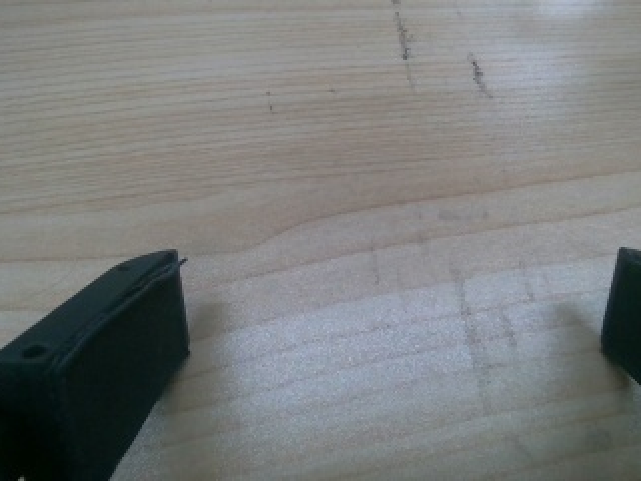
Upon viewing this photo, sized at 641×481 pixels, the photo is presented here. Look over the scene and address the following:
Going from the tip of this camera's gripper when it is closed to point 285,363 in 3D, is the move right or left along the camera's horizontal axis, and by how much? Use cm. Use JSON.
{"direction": "left", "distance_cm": 2.5}

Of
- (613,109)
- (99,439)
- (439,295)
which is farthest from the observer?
(613,109)

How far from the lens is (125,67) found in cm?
14.6

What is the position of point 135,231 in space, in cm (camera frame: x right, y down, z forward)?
(-5.0, -0.2, 12.1)

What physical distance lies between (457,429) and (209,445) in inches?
2.16

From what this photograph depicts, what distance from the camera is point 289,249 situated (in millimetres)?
116

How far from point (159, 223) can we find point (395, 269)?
0.214 feet

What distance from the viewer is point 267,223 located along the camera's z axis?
0.393 ft

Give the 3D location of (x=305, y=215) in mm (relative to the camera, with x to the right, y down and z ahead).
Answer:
(-4, -7, 120)

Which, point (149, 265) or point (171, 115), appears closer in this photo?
point (149, 265)

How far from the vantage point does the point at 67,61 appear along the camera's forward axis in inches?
5.86

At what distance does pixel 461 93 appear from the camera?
0.135 metres

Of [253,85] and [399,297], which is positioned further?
[253,85]

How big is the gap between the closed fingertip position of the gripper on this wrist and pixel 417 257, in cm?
0.9

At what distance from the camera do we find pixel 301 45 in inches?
5.76

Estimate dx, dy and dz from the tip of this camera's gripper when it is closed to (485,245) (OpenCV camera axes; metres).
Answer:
(0.027, -0.006, 0.000)

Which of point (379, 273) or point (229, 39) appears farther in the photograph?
point (229, 39)

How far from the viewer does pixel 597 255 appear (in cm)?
11.0

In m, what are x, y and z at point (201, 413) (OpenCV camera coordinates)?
(-0.027, 0.039, 0.100)

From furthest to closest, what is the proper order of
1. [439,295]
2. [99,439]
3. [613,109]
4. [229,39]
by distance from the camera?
[229,39], [613,109], [439,295], [99,439]

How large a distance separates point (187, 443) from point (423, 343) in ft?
0.190

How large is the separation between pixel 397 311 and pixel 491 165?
5.3 centimetres

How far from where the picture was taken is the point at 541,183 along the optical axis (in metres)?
0.120

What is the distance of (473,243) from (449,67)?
63mm

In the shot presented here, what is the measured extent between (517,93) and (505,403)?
0.094 meters

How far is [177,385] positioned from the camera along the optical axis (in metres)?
0.103

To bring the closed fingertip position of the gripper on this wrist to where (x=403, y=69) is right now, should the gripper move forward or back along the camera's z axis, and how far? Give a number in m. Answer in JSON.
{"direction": "forward", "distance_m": 0.027}
